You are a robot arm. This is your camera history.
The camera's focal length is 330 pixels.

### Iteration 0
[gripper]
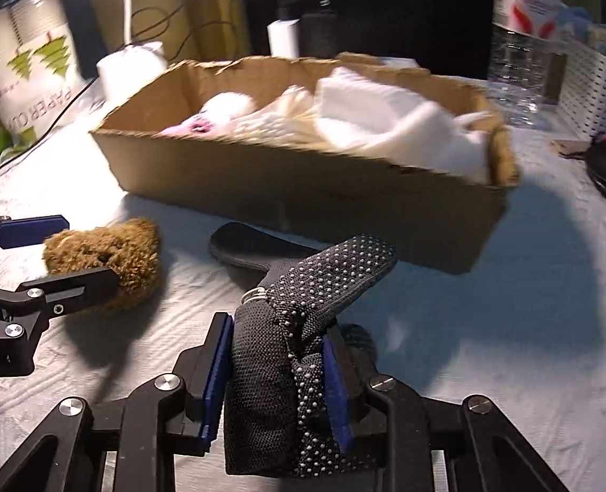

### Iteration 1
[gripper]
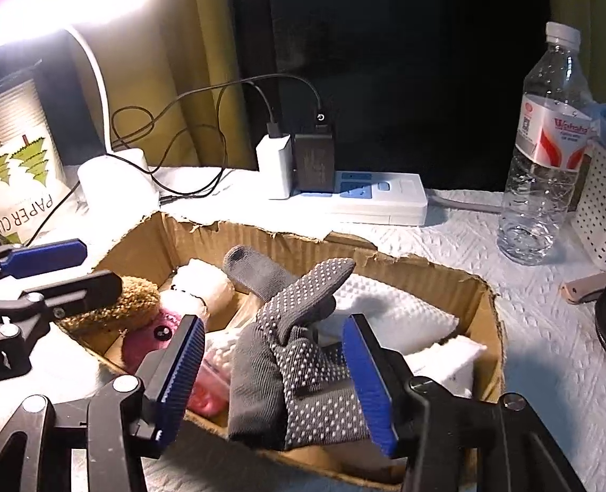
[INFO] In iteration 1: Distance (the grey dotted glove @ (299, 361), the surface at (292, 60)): 62.0 cm
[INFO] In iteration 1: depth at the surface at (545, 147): 20.3 cm
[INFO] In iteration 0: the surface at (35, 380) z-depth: 12.8 cm
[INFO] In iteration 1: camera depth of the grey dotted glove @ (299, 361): 14.6 cm
